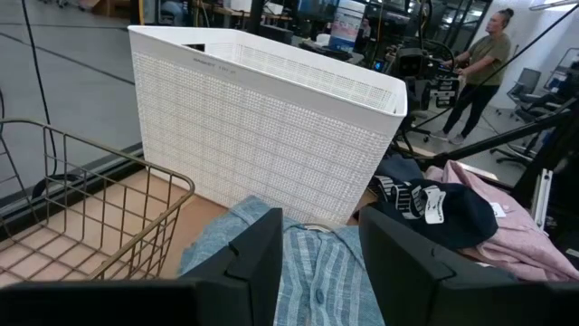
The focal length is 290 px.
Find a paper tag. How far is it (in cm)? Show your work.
Position in the image: (432, 211)
Edge pixels: (435, 187), (435, 223)
Size in pixels = 223 - 187 = 36 px
Real size ≈ 6.2 cm
Distance = focal length × real size / size in pixels = 290 × 6.2 / 36 = 49.9 cm
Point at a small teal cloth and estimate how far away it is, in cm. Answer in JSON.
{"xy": [327, 297], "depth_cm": 26.2}
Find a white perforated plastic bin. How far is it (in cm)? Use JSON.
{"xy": [270, 119], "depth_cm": 34.9}
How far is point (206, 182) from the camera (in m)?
0.437
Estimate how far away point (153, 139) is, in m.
0.433
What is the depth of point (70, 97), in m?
2.523
